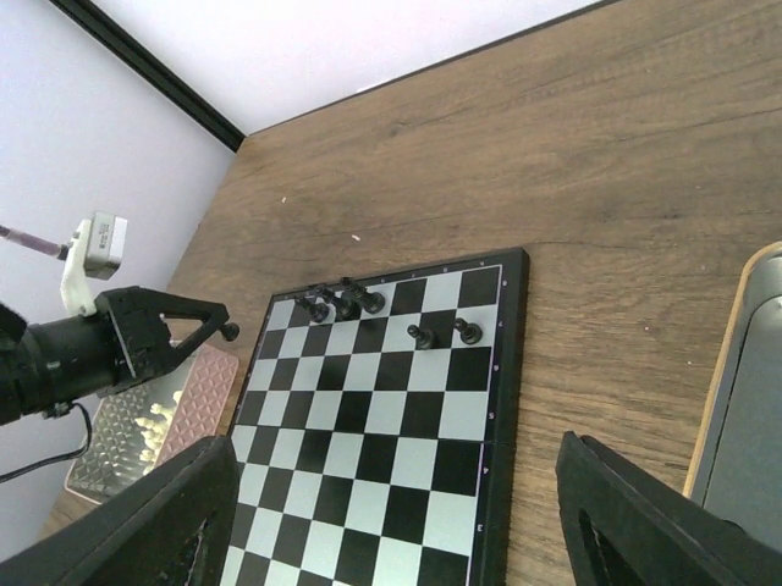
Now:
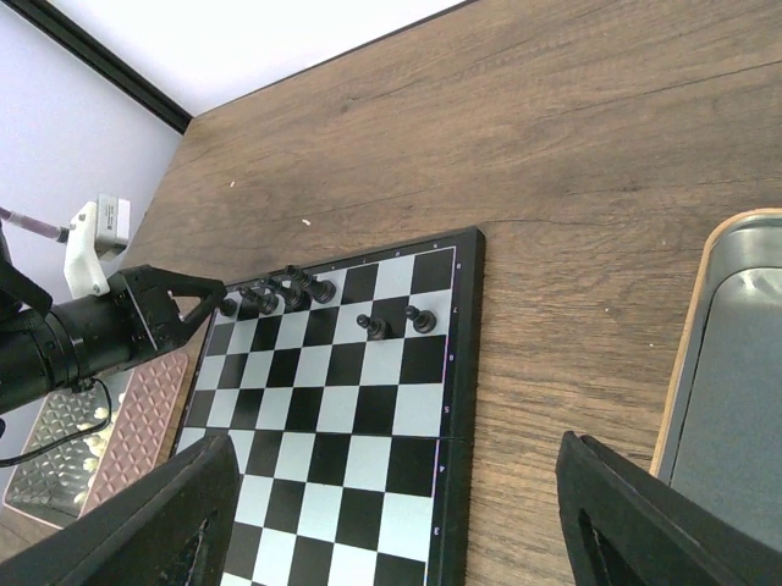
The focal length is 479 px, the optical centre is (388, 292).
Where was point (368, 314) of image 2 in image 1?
[417, 325]
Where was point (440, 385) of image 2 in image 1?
[485, 393]
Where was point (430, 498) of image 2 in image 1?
[474, 497]
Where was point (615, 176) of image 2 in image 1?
[656, 204]
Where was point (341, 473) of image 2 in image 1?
[388, 471]
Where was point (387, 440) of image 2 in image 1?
[433, 442]
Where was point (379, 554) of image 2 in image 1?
[424, 548]
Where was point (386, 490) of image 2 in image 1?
[432, 488]
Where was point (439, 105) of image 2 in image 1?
[486, 132]
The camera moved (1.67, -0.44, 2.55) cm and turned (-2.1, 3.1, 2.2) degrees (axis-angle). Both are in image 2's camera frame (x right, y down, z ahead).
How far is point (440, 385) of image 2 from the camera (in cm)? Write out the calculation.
Same point in image 1: (485, 393)
Lens distortion: small
Without the rotation = (485, 393) rotated by (2.1, -3.1, -2.2) degrees = (461, 371)
Shift in x = 461 - 440 = 21 px
Pixels from centre = 461 - 388 = 73 px
Depth = (focal length * move right - pixels from centre * move ahead) / shift = (479 * 1.67 - 73 * 2.55) / 21 = (799.93 - 186.15) / 21 = 613.78 / 21 = 29.2 cm
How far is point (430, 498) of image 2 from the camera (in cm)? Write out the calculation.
Same point in image 1: (474, 497)
Lens distortion: small
Without the rotation = (474, 497) rotated by (2.1, -3.1, -2.2) degrees = (454, 472)
Shift in y = 472 - 498 = -26 px
Pixels from centre = 472 - 292 = 180 px
Depth = (focal length * move down - pixels from centre * move ahead) / shift = (479 * (-0.44) - 180 * 2.55) / (-26) = (-210.76 - 459) / (-26) = -669.76 / (-26) = 25.8 cm
